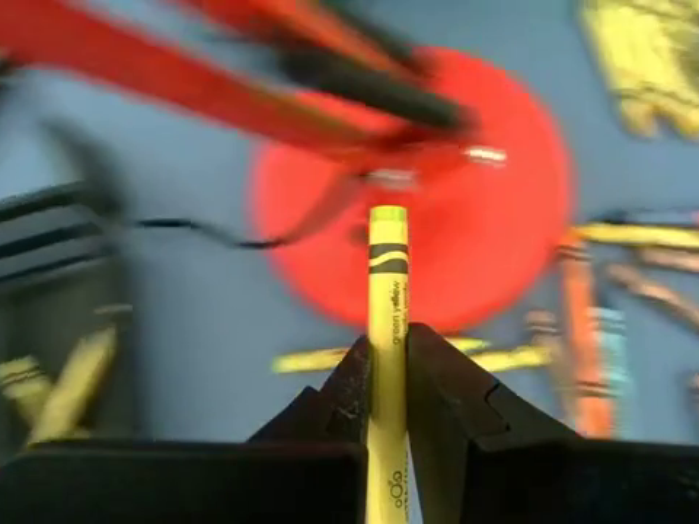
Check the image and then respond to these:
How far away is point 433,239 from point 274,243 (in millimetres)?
71

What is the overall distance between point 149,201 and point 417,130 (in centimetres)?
17.0

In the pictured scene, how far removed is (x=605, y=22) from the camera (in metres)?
0.26

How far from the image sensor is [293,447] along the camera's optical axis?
0.04m

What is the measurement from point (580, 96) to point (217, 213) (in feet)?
0.66

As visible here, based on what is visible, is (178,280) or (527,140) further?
(178,280)

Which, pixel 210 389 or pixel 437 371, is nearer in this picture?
pixel 437 371

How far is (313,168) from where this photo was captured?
0.22 metres

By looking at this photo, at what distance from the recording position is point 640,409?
8.06 inches

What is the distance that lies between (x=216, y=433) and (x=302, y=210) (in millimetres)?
111

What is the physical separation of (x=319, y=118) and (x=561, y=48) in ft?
0.63

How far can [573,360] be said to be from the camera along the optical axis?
0.21 meters

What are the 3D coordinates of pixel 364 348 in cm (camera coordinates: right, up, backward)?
(0.3, -1.7, -9.2)

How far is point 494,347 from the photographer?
21.8cm

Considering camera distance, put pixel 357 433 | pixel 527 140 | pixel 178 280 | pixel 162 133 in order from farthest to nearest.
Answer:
pixel 162 133, pixel 178 280, pixel 527 140, pixel 357 433

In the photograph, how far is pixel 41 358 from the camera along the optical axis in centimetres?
23.0

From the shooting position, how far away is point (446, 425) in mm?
67

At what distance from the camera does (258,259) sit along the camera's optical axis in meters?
0.24

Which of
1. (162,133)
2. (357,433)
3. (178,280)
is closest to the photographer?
(357,433)

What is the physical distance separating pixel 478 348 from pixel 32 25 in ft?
0.65

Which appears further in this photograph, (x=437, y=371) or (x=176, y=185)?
(x=176, y=185)

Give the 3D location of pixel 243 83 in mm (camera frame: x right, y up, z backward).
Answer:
(-25, 42, -109)

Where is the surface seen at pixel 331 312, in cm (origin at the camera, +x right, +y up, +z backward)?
(-0.8, -2.2, -20.8)
